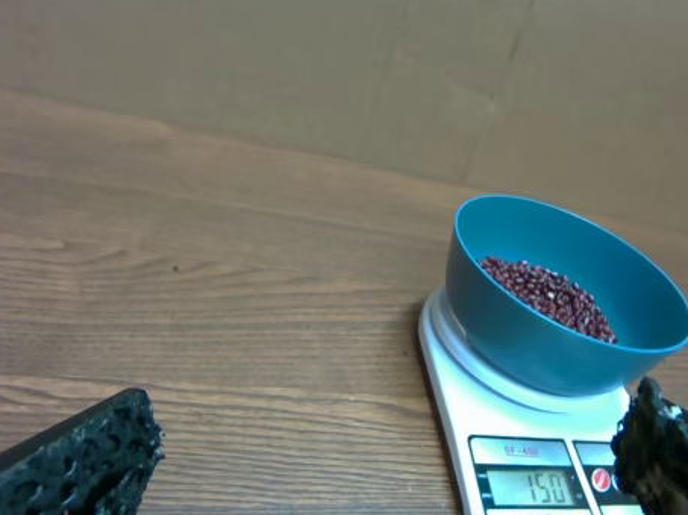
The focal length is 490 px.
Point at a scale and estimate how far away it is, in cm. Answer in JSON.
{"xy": [529, 436], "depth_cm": 30.2}
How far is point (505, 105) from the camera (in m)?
0.64
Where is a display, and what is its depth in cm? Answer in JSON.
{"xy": [523, 486], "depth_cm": 27.4}
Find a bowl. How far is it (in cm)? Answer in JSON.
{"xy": [509, 227], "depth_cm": 40.5}
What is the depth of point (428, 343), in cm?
34.8
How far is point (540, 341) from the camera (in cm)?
27.6
